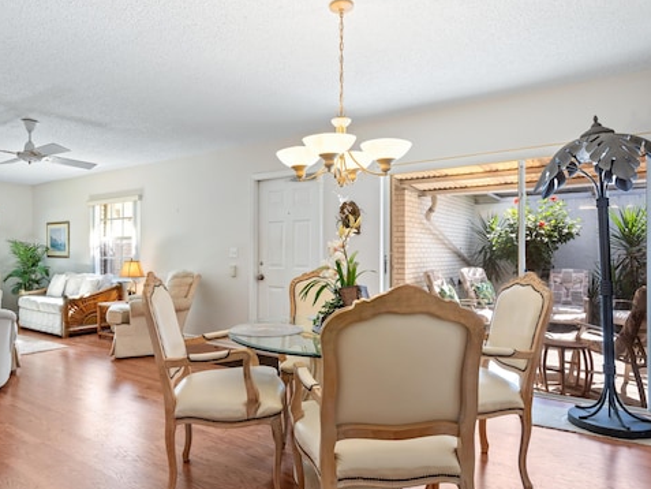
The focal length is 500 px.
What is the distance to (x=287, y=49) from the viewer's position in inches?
125

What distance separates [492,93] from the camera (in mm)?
4152

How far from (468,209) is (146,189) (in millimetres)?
4528

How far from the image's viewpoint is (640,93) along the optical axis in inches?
147

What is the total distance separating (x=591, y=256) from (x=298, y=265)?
2.83m

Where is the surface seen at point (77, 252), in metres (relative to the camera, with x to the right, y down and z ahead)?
(-4.11, 0.12, 7.94)

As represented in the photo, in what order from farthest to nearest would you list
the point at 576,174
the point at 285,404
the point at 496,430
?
the point at 576,174, the point at 496,430, the point at 285,404

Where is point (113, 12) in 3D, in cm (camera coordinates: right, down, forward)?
(-114, -124, 262)

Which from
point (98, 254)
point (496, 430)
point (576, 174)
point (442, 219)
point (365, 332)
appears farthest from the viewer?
point (98, 254)

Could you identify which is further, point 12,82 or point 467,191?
point 467,191

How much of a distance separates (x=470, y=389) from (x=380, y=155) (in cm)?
137

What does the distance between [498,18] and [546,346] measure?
8.28ft

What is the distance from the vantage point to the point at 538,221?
417 cm

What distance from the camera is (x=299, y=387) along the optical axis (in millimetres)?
2023

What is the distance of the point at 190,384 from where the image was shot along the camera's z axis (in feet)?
7.88

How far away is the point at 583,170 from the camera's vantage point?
11.8ft

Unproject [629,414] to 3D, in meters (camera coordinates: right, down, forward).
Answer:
(1.98, 1.11, 3.37)

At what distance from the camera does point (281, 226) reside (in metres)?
5.68

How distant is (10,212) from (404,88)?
302 inches

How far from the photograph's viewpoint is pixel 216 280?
617 centimetres

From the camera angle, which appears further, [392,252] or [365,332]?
[392,252]

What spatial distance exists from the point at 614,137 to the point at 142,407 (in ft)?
11.9
